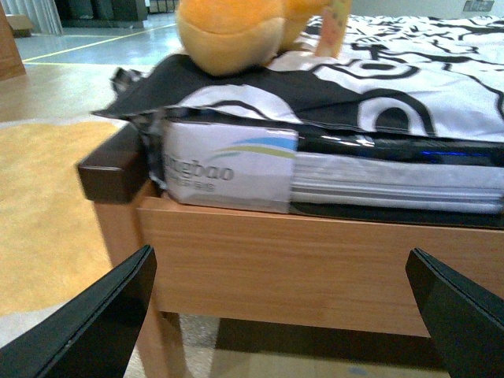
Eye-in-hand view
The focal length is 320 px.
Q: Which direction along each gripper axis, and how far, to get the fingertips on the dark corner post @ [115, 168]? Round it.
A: Left 0.12 m, then down 0.04 m, then forward 0.15 m.
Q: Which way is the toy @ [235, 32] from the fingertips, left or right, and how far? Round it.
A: Left 0.02 m.
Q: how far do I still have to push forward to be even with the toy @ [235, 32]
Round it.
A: 0.21 m.
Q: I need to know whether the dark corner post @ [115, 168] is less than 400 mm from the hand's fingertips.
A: Yes.
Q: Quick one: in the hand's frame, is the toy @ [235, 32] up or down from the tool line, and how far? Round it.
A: Up 0.06 m.
